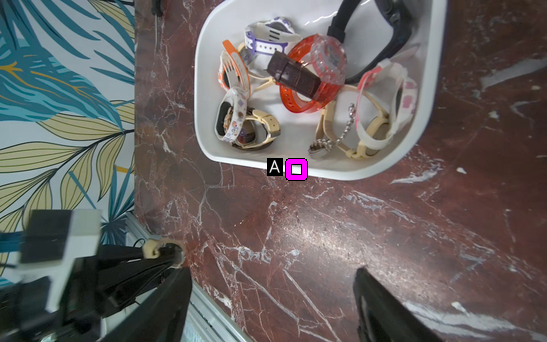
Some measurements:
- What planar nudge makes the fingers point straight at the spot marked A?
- It needs 0.9 inches to the right and 0.6 inches up.
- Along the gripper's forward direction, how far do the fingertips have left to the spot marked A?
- The spot marked A is 3.2 inches ahead.
